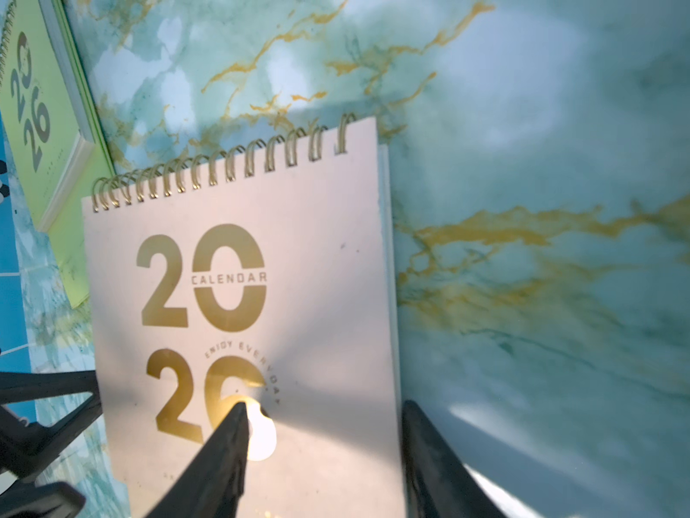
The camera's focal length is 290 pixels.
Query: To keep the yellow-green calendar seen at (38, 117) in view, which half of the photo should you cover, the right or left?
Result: right
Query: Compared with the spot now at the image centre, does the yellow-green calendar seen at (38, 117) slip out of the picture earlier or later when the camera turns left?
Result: later
